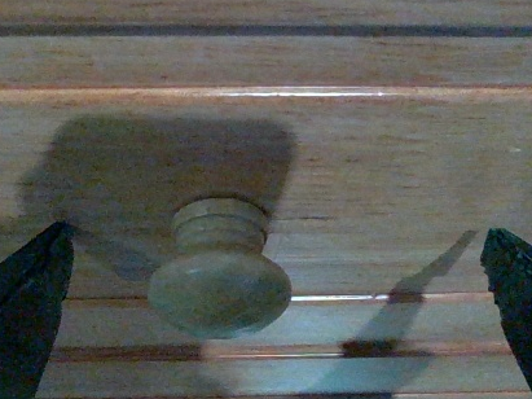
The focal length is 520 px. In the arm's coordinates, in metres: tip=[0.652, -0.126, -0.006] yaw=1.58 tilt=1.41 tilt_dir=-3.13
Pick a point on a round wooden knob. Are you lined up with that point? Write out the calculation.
Round wooden knob: at (220, 277)
Going straight down, the gripper lands at: (275, 245)
Error right in the picture ≈ -0.010 m
Error up in the picture ≈ -0.016 m
Picture right, in the arm's axes = (cos(yaw), sin(yaw)) = (cos(1.58), sin(1.58)) = (-0.009, 1.000)
Picture up, in the arm's axes = (-sin(yaw), cos(yaw)) = (-1.000, -0.009)
Move = error right × picture right + error up × picture up = -0.010 × (-0.009, 1.000) + (-0.016) × (-1.000, -0.009) = (0.016, -0.010) m
Goal = tip + move = (0.652, -0.126) + (0.016, -0.010) = (0.668, -0.136) m
Distance to move = √(0.016² + (-0.010)²) = 0.019 m
Lined up (within 0.02 m)? 0.019 < 0.02, so yes
